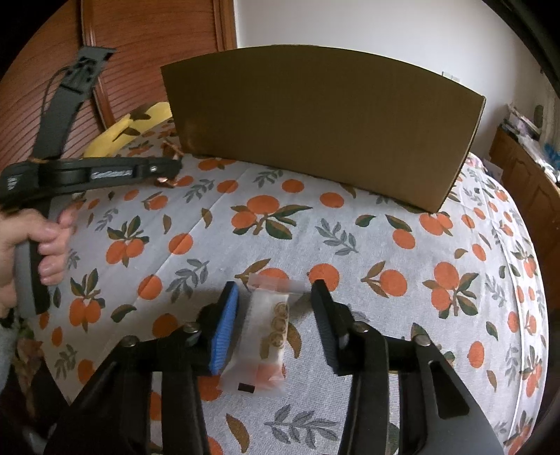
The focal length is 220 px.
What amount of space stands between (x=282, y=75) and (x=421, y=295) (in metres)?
0.190

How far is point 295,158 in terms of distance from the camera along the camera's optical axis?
7.65 inches

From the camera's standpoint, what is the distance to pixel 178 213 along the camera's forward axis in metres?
0.177

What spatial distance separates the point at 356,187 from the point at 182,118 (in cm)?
20.5

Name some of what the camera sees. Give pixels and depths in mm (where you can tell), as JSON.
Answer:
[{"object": "orange-print cloth", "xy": [350, 266], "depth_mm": 137}, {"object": "foil snack", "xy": [168, 181], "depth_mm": 207}, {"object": "clear white snack packet", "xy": [268, 336]}, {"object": "box", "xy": [322, 129], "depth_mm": 160}]

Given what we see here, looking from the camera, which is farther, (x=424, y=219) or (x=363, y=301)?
(x=424, y=219)

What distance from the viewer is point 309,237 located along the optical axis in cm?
15.5

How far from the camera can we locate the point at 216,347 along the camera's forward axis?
0.231 ft

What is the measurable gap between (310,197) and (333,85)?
97 millimetres

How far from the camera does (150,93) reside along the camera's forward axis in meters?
0.609

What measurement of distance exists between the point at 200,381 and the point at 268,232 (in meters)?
0.112

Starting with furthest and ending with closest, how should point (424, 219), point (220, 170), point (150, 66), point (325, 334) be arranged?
point (150, 66)
point (220, 170)
point (424, 219)
point (325, 334)

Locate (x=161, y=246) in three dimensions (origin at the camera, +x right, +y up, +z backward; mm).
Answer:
(-90, -11, -153)

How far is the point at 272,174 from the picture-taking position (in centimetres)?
20.9

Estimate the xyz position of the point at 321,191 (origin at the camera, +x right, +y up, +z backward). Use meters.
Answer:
(0.042, 0.036, -0.189)

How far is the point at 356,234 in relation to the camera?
0.154 meters

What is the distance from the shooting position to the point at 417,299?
11.6 centimetres

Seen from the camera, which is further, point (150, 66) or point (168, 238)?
point (150, 66)
